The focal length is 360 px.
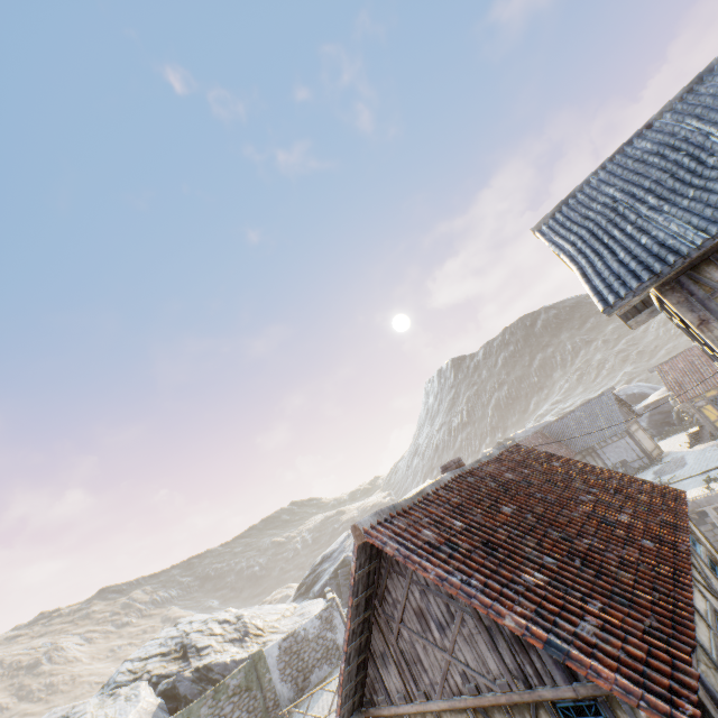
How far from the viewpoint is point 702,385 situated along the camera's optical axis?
2472 cm

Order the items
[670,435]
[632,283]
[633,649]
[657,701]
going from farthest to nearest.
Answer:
1. [670,435]
2. [632,283]
3. [633,649]
4. [657,701]

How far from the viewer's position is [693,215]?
215 inches

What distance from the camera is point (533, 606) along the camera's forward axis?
470 cm

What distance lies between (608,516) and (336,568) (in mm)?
33710

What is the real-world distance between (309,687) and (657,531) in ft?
72.3

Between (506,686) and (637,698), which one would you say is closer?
(637,698)

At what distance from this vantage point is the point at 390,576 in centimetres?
651

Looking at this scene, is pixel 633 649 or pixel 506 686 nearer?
pixel 633 649

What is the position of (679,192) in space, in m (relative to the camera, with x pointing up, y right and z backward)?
(2.84, 5.46, -6.12)

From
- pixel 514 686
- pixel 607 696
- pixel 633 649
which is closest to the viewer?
pixel 633 649

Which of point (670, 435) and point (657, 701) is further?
point (670, 435)

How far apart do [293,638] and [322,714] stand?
5.48 metres

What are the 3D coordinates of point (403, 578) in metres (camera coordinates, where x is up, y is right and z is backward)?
(-3.87, 0.78, -6.33)

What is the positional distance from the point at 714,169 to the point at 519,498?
6.77 m

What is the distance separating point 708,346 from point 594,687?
5211mm

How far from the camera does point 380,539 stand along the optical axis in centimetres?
584

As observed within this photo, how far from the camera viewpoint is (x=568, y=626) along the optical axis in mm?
4418

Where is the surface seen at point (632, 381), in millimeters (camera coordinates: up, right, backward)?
(-4256, 50555, -66438)

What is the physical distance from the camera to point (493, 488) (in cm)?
817

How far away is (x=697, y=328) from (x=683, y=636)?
14.0ft

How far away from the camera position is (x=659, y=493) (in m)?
8.85

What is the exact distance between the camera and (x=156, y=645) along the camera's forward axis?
26.9 m
